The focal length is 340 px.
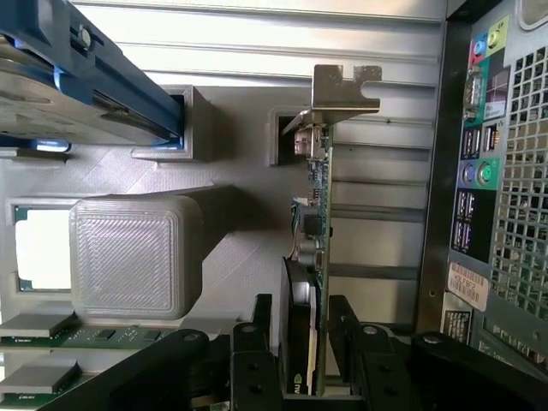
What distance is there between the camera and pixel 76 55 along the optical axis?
0.083 m

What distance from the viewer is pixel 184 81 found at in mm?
218

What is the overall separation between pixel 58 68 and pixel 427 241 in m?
0.199

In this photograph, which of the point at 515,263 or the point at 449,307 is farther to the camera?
the point at 449,307

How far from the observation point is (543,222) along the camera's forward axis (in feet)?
0.441

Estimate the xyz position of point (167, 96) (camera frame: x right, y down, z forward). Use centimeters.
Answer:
(-4.9, -5.2, 15.5)

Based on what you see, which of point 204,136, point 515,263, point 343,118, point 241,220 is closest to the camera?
point 343,118

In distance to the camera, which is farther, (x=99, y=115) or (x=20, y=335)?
(x=20, y=335)

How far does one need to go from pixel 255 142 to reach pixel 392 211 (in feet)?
0.329

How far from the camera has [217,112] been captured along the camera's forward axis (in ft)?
0.696

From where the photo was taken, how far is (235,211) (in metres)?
0.217

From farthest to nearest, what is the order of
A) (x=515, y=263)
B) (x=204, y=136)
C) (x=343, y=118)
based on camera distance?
(x=204, y=136) → (x=515, y=263) → (x=343, y=118)

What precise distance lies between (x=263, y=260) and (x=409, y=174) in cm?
11.1

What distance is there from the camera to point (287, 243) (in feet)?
0.717

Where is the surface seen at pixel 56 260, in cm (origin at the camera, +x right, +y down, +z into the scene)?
(-13.3, 3.2, 20.5)

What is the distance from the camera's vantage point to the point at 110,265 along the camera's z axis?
0.076m

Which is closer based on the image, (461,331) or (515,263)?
(515,263)

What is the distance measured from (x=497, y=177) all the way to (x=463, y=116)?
0.160ft

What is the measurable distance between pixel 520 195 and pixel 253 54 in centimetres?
16.8

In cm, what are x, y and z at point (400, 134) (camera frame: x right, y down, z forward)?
(8.2, -4.8, 21.8)

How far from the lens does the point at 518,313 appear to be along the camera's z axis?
0.476 feet

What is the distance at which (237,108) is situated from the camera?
0.693 ft

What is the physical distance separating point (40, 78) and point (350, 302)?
207mm
